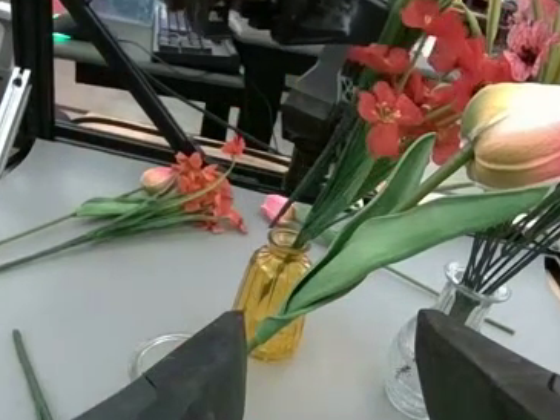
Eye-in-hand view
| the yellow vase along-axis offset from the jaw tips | 27.0 cm. |
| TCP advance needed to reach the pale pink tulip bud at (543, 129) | 4.5 cm. |
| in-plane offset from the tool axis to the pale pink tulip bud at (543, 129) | Right: 6.1 cm; up: 3.9 cm. |
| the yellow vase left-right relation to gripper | Left. |
